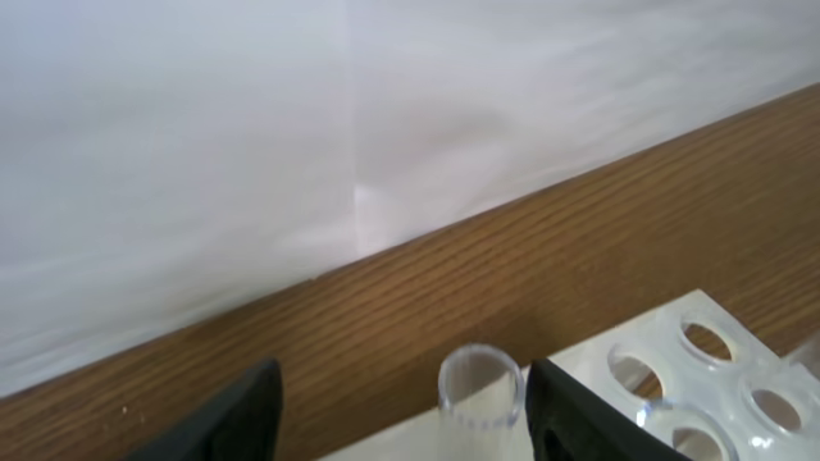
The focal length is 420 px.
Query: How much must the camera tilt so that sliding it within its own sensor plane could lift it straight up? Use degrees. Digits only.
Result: 43
